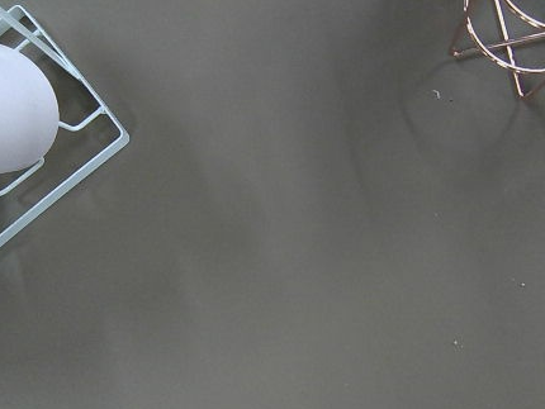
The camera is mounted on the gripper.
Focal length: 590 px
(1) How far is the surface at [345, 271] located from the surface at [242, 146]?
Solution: 11.7 cm
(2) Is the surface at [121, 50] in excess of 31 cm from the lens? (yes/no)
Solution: yes
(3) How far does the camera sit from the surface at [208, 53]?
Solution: 44.6 cm
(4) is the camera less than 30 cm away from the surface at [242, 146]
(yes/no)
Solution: no
